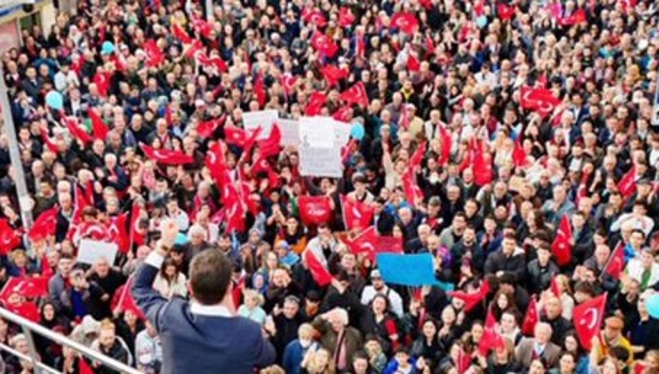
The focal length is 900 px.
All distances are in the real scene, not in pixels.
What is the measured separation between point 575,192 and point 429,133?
3275 millimetres

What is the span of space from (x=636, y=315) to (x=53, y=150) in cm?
903

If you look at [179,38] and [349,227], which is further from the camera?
[179,38]

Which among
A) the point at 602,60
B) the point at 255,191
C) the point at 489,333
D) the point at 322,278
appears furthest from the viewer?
the point at 602,60

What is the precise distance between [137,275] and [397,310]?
545cm

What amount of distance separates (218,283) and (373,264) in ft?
22.7

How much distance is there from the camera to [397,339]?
9.50 m

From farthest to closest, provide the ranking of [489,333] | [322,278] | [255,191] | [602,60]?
1. [602,60]
2. [255,191]
3. [322,278]
4. [489,333]

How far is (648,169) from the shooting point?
41.1 ft

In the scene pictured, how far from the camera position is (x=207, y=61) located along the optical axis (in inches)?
713

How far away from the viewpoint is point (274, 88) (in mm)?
16272

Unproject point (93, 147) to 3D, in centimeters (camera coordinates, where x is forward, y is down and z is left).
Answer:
(1416, -61, 367)

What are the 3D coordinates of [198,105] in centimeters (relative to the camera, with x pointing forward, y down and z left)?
(1547, -139, 223)

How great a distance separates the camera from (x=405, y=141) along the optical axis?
1371 centimetres

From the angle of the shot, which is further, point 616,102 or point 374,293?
point 616,102

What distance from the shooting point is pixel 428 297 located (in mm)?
9938

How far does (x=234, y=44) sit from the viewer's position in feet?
68.3

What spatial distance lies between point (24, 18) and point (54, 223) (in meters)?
12.2

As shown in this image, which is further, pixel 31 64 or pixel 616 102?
pixel 31 64

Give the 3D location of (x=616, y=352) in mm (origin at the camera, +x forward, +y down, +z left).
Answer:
(8610, 1622, -2803)

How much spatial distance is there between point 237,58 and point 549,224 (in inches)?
350

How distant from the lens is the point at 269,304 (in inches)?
400

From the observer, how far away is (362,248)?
10757mm
